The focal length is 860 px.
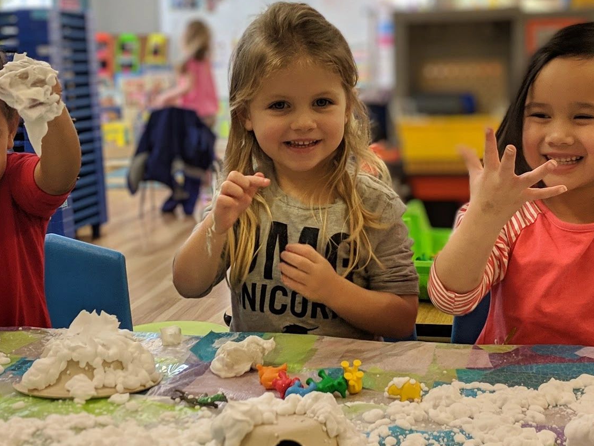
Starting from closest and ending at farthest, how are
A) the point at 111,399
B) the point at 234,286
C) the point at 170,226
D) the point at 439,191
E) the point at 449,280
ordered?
the point at 111,399 < the point at 449,280 < the point at 234,286 < the point at 170,226 < the point at 439,191

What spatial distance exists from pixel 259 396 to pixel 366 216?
41 centimetres

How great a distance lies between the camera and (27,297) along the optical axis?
3.71ft

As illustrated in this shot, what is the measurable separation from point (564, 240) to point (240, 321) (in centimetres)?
42

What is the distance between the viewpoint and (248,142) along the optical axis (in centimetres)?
115

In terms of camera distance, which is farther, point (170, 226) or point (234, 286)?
point (170, 226)

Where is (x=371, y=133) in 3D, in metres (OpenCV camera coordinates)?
(0.10, -0.13, 1.22)

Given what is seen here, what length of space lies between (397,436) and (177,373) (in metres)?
0.24

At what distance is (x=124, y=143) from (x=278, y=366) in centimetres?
154

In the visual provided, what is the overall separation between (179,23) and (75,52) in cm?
367

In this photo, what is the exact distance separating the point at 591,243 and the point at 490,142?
10.3 inches

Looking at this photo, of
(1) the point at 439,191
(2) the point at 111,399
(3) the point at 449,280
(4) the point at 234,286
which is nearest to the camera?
(2) the point at 111,399

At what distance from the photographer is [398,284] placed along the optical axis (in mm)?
1100

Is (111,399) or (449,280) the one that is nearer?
(111,399)

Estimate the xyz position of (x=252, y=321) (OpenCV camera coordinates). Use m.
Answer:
(-0.06, 0.13, 1.12)

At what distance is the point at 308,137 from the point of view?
104 centimetres

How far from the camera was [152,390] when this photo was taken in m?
0.81

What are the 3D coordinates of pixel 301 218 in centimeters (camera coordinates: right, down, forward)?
(1, -1, 112)

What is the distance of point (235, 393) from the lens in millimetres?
804

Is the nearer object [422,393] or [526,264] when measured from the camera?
[422,393]

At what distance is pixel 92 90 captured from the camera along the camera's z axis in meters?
2.69

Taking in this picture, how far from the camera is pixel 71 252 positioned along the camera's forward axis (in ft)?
3.79

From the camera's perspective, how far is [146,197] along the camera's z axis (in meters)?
1.99
